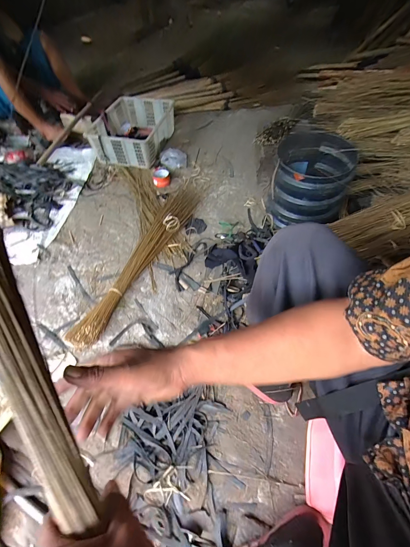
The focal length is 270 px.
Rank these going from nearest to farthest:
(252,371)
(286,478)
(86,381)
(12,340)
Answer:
(12,340) → (86,381) → (252,371) → (286,478)

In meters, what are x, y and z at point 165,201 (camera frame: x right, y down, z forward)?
(-0.175, -0.317, 1.173)

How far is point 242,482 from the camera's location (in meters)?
0.610

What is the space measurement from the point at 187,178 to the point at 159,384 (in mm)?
1116

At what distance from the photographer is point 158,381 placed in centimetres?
31.5

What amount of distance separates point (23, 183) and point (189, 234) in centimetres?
78.4

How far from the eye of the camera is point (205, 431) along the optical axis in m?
0.679

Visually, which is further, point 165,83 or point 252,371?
point 165,83

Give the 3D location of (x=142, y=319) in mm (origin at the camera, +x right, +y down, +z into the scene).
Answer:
(-201, 146, 859)

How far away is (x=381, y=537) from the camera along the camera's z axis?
1.137 feet

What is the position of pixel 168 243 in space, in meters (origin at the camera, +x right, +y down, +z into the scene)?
(-0.140, -0.114, 1.030)

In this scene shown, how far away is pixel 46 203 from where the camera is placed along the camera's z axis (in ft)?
3.825

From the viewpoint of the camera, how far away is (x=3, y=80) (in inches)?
46.02

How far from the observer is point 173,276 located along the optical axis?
949mm

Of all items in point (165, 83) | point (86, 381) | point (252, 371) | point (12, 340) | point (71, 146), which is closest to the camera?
point (12, 340)

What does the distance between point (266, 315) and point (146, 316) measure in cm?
48.4

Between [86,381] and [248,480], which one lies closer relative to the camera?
[86,381]

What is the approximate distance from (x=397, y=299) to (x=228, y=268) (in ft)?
2.247

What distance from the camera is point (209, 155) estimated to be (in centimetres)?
133.8

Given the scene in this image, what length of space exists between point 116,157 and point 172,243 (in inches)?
23.29

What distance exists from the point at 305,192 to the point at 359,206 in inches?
19.34

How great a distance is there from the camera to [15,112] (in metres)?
1.291

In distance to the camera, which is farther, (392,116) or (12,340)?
(392,116)
